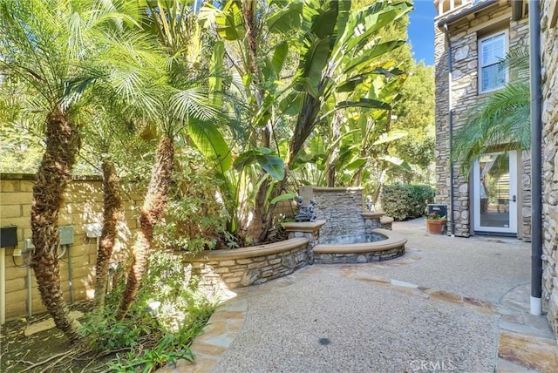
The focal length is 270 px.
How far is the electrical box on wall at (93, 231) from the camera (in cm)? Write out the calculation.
Endpoints: (85, 230), (101, 230)
Physical size ≈ 22.1 cm
Size in pixels = 101 - 85 = 16 px
Depth = focal length · physical size / size in pixels = 270 · 22.1 / 16 = 372.9 cm
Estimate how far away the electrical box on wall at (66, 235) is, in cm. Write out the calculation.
Endpoints: (66, 225), (66, 245)
Physical size ≈ 24.8 cm
Size in pixels = 245 - 225 = 20 px
Depth = focal length · physical size / size in pixels = 270 · 24.8 / 20 = 334.8 cm
